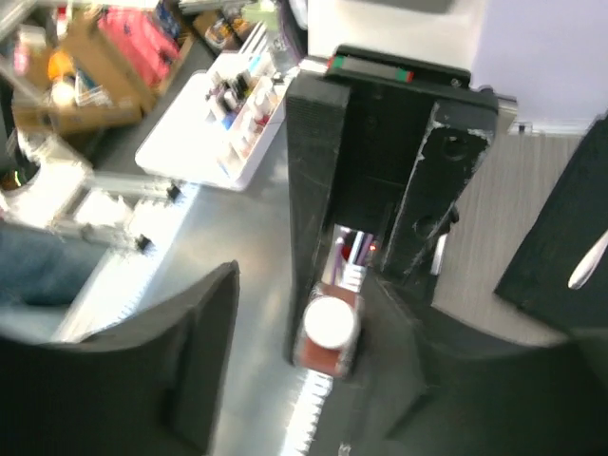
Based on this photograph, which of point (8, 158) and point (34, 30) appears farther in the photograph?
point (34, 30)

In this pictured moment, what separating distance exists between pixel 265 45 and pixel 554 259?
29.63 inches

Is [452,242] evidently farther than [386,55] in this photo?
Yes

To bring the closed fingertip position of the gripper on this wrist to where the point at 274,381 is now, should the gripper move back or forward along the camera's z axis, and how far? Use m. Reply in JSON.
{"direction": "forward", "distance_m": 0.341}

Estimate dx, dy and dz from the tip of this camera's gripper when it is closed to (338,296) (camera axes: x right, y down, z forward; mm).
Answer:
(16, 10, 3)

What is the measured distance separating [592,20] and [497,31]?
10.8 centimetres

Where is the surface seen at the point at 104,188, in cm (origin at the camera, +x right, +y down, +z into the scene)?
(-42.7, -8.3, 78.7)

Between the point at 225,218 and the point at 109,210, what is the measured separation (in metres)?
0.283

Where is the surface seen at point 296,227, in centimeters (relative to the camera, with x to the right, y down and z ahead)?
(-0.3, 0.0, 15.0)

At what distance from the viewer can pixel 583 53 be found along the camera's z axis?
1.665 ft

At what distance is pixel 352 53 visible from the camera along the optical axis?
0.129 meters

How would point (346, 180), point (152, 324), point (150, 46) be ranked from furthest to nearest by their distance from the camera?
point (150, 46) > point (346, 180) > point (152, 324)

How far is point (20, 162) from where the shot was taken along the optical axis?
0.761 m

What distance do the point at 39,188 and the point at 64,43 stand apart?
5.980ft

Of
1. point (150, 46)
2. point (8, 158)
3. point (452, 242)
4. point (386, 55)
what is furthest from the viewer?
point (150, 46)

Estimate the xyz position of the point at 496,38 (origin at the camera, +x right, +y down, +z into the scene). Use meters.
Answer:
(0.279, -0.276, 0.537)

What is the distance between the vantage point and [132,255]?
0.684 meters

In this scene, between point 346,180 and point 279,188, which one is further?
point 279,188

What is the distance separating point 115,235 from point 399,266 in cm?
67.2

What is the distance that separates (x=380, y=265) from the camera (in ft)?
0.483

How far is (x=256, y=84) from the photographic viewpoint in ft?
2.501

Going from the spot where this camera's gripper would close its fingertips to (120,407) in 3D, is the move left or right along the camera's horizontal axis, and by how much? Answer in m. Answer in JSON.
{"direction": "left", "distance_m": 0.026}

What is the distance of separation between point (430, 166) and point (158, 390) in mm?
103

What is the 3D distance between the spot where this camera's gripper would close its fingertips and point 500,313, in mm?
395

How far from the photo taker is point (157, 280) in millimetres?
637

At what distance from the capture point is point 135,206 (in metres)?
0.757

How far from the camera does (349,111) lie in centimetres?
13.6
